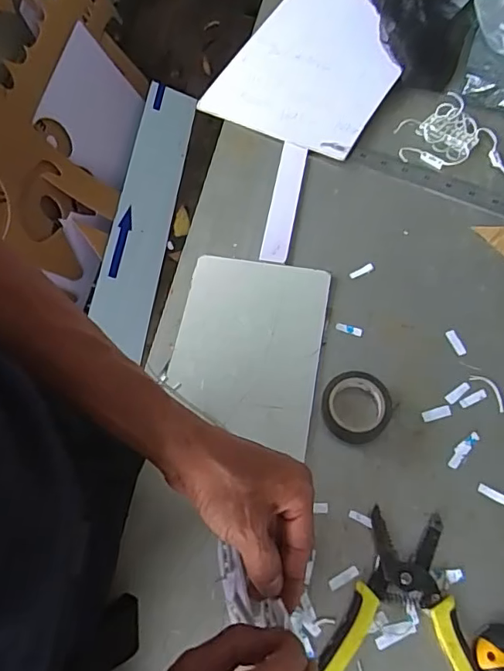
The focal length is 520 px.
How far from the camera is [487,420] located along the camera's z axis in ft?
1.521

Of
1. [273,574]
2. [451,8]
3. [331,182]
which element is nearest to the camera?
[273,574]

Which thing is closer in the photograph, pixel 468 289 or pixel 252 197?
pixel 468 289

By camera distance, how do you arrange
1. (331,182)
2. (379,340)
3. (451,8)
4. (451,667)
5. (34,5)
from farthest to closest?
(34,5) > (451,8) > (331,182) > (379,340) > (451,667)

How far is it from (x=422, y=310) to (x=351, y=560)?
236mm

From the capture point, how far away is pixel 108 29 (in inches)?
59.51

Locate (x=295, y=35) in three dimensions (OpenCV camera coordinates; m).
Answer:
(0.057, -0.391, 0.651)

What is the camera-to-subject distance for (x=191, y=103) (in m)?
1.600

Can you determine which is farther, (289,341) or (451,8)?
(451,8)

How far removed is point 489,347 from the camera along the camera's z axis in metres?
0.491

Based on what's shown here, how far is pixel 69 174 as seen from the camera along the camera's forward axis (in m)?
1.328

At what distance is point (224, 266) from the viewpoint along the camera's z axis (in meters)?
0.537

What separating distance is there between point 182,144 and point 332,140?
1.105m

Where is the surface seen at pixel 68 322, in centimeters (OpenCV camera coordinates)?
(-11.8, -0.9, 33.5)

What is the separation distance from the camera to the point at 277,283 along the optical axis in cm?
52.5

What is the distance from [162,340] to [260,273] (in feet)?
0.393

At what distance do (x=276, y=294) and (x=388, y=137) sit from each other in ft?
0.774

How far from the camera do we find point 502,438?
0.458 m

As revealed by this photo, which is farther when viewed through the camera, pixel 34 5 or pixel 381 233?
pixel 34 5

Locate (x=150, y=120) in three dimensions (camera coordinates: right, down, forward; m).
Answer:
(-0.315, -0.666, 1.571)

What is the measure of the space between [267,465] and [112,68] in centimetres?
147.9

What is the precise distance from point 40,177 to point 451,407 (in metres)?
1.128

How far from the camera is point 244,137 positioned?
0.610 metres
